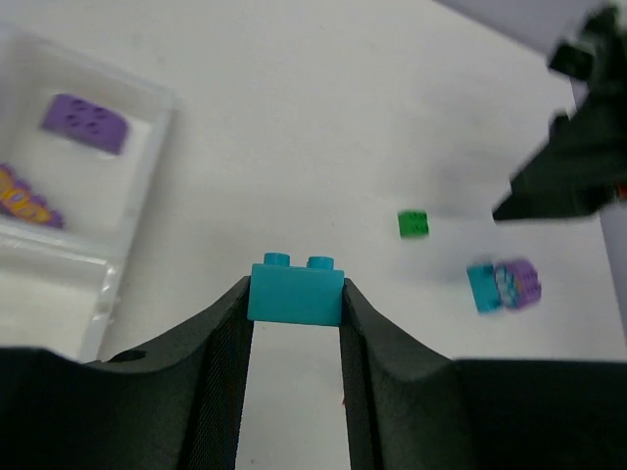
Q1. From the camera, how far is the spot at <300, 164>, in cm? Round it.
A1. 44 cm

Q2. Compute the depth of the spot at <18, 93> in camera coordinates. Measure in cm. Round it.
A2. 30 cm

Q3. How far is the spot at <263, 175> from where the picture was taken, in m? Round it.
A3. 0.41 m

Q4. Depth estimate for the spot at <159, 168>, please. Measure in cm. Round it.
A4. 36 cm

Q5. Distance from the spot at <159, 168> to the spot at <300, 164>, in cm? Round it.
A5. 15 cm

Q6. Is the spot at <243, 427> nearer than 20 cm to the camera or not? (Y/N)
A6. N

